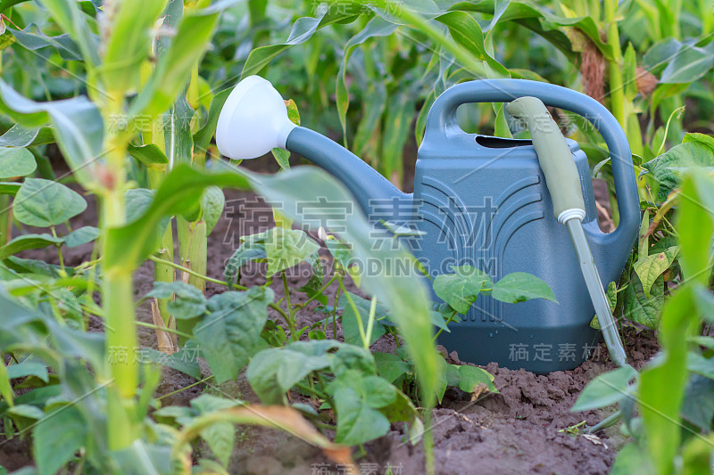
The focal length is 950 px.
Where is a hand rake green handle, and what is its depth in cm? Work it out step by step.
Location: (568, 206)
Opposite edges: (530, 99), (624, 364)
Size in pixels = √((624 - 530)² + (364 - 99)²) = 281 px
Real size ≈ 29.5 cm
Depth = focal length × real size / size in pixels = 950 × 29.5 / 281 = 99.7 cm
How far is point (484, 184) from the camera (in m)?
1.021
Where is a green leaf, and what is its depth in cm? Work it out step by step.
Location: (297, 36)
Opposite edges: (241, 73), (352, 5)
Size in pixels = √((352 - 241)² + (73 - 5)²) = 130 px
Real size ≈ 16.5 cm
Depth = focal length × real size / size in pixels = 950 × 16.5 / 130 = 120.6 cm
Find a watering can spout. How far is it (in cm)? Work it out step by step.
Location: (275, 129)
Opposite edges: (225, 104), (407, 199)
Size in pixels = √((407 - 225)² + (199 - 104)²) = 205 px
Real size ≈ 23.4 cm
Depth = focal length × real size / size in pixels = 950 × 23.4 / 205 = 108.4 cm
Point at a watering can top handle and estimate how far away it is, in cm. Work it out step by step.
Location: (552, 99)
Opposite edges: (452, 86), (633, 172)
Size in pixels = √((633 - 452)² + (172 - 86)²) = 200 px
Real size ≈ 22.1 cm
Depth = focal length × real size / size in pixels = 950 × 22.1 / 200 = 105.0 cm
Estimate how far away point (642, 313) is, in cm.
104.8
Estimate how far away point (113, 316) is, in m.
0.764
